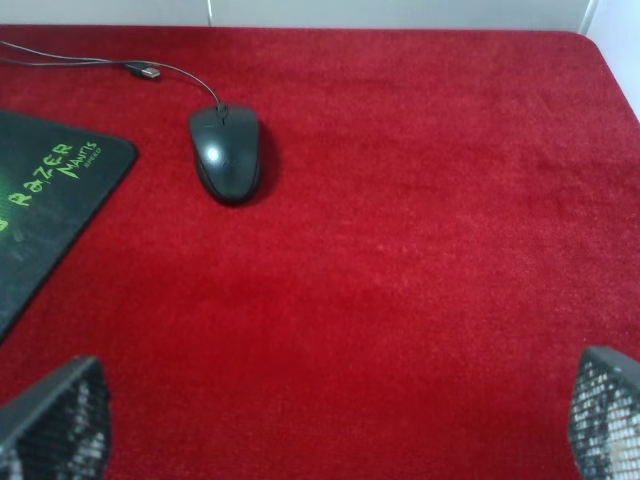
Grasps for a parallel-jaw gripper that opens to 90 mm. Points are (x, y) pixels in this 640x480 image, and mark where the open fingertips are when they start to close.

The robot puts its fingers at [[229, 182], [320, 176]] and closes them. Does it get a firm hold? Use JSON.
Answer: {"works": false, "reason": "finger_hits_object"}

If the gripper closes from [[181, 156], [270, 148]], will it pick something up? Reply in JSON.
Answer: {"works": true}

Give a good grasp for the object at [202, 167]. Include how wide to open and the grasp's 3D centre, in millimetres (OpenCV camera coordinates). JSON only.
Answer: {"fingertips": [[179, 160], [273, 150]], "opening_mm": 78, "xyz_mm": [-79, -71, 509]}

